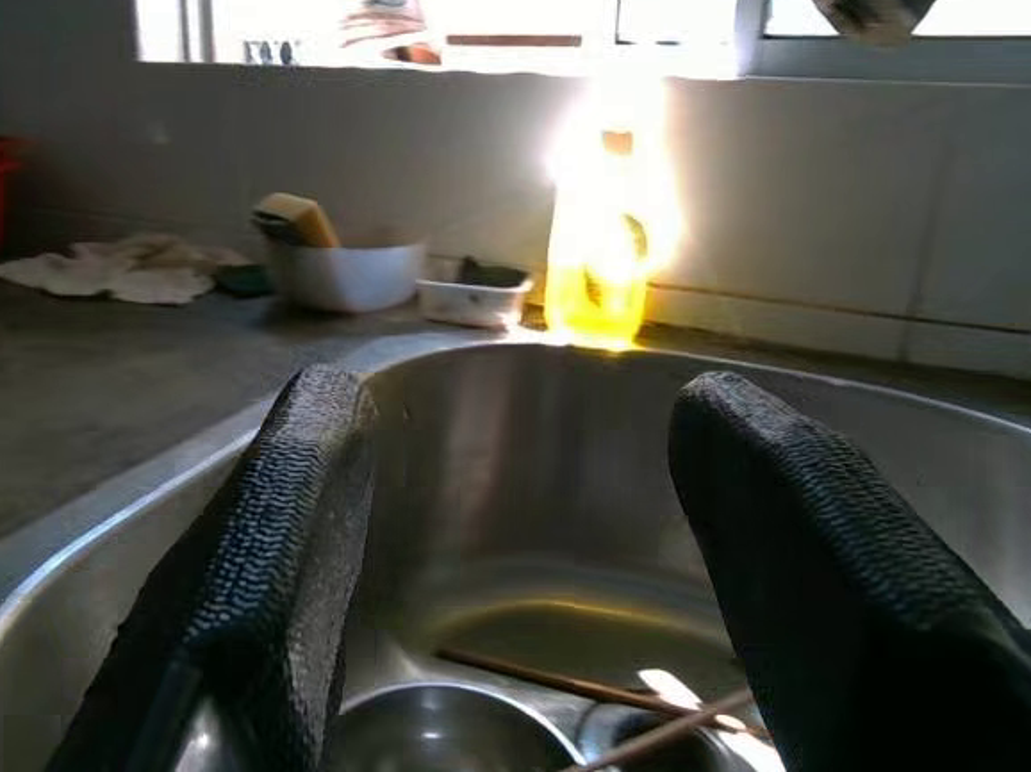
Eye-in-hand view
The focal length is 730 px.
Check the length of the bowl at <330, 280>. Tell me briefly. Looks like 0.113 metres.
